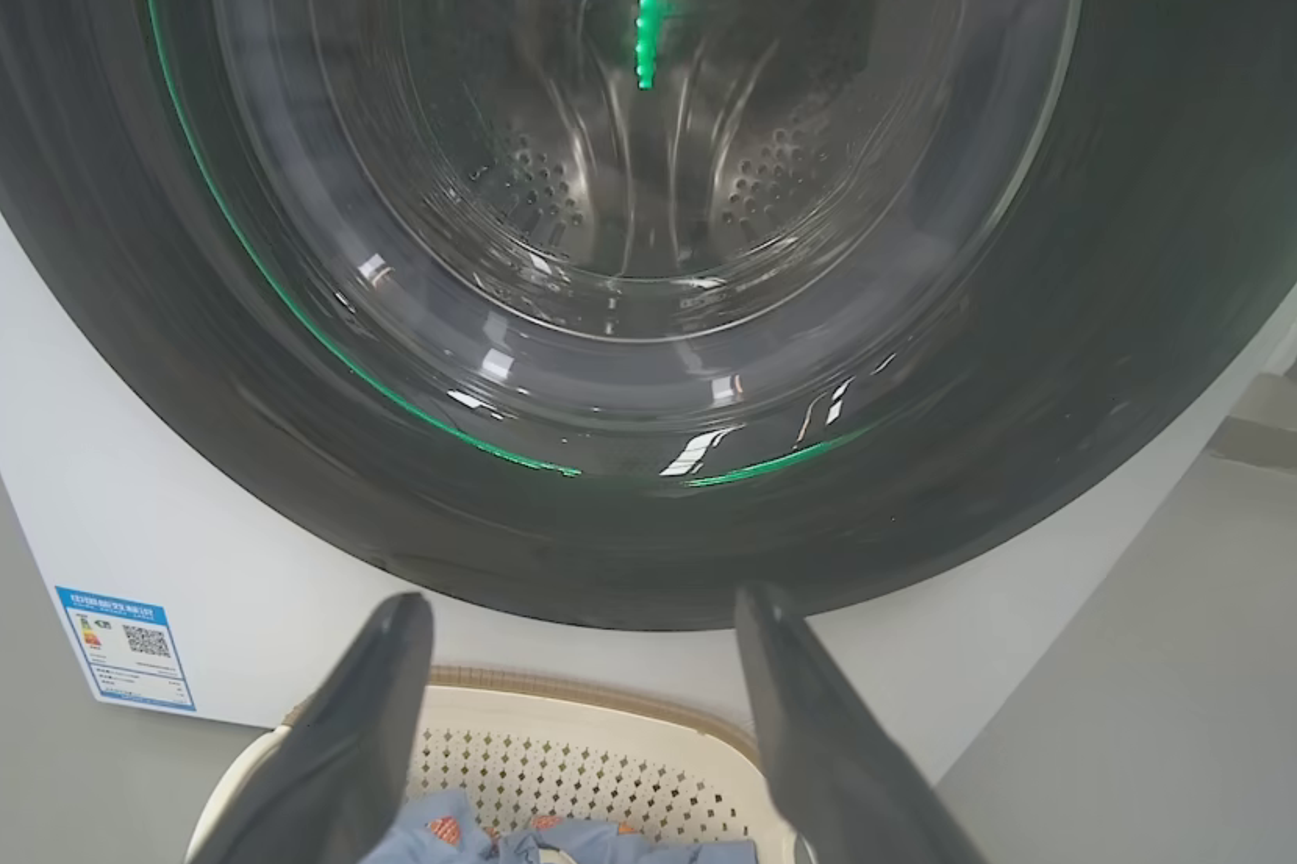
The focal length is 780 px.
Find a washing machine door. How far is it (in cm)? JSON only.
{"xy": [1168, 317], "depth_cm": 27.3}
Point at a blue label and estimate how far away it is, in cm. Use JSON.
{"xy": [125, 649], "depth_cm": 46.8}
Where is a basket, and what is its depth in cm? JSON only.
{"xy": [575, 741], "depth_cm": 46.2}
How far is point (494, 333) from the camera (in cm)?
35.7
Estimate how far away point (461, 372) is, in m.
0.352
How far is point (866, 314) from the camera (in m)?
0.323
